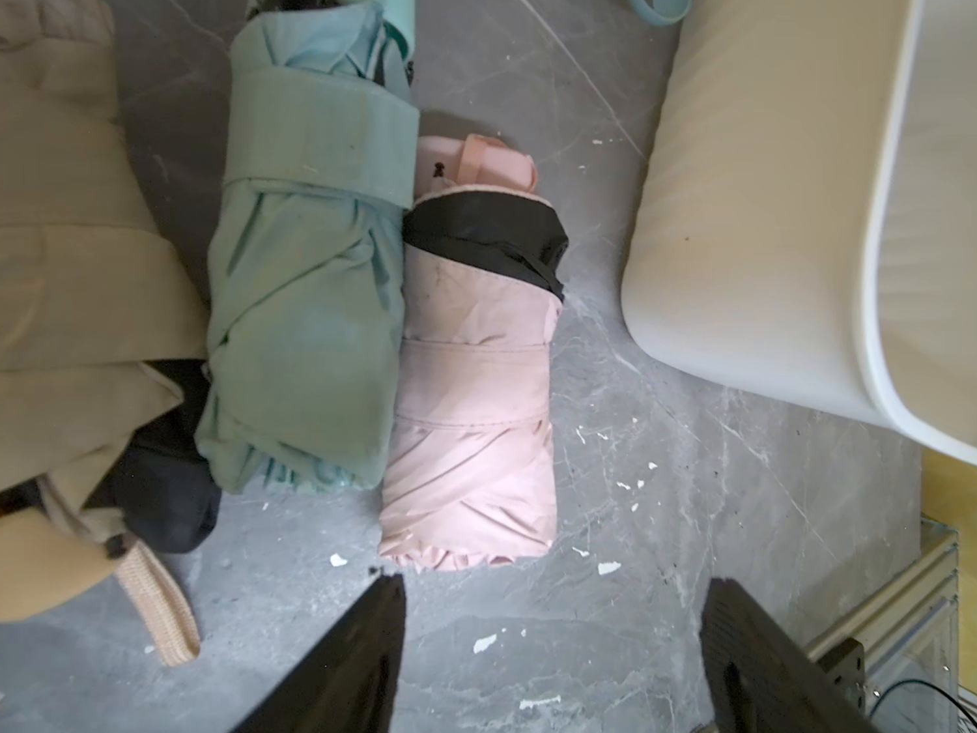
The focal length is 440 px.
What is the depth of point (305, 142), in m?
0.122
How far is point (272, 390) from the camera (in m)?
0.116
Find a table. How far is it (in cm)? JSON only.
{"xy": [679, 491], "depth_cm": 27.8}
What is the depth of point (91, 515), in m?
0.105
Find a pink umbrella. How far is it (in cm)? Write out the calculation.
Pixel: (475, 409)
Endpoints: (466, 568), (484, 138)
Apparent size = √((484 − 466)² + (568 − 138)²) = 430 px
True size ≈ 15.9 cm
Distance from the camera = focal length × true size ÷ apparent size = 440 × 15.9 ÷ 430 = 16.3 cm
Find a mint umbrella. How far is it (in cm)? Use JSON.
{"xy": [305, 301], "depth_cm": 12.0}
